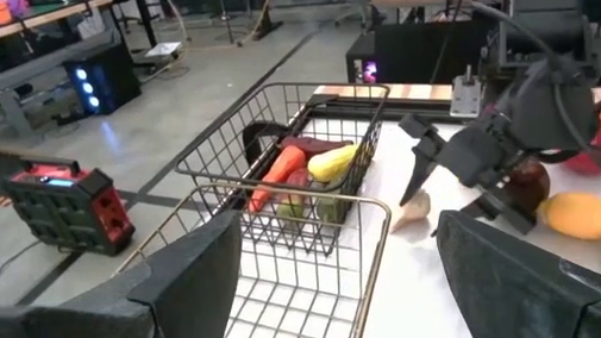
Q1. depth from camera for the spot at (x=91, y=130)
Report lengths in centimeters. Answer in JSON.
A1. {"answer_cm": 322.2}

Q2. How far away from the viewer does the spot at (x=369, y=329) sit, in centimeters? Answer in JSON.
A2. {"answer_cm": 39.5}

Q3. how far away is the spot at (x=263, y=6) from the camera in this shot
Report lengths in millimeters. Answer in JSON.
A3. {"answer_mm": 5197}

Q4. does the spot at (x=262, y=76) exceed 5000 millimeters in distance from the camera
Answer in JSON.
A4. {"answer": false}

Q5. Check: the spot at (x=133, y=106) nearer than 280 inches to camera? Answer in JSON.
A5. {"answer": true}

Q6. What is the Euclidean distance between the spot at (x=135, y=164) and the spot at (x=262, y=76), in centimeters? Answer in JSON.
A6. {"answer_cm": 158.5}

